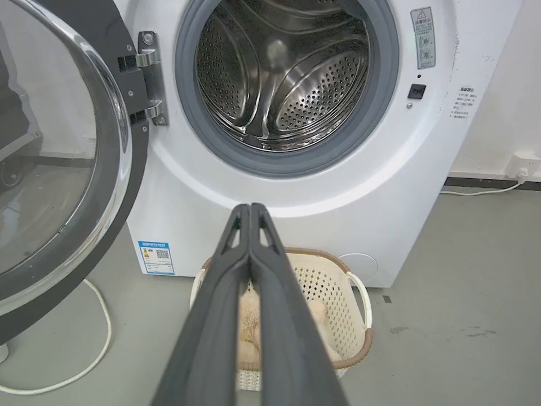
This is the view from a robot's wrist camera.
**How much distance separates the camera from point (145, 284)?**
About 0.672 m.

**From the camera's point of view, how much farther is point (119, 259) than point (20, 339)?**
Roughly 0.194 m.

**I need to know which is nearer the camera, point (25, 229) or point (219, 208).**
I'd say point (25, 229).

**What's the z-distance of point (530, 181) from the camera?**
About 1.123 m.

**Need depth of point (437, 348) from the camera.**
The camera is 0.602 m from point (437, 348).

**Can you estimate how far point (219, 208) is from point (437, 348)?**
It comes to 0.552 m.

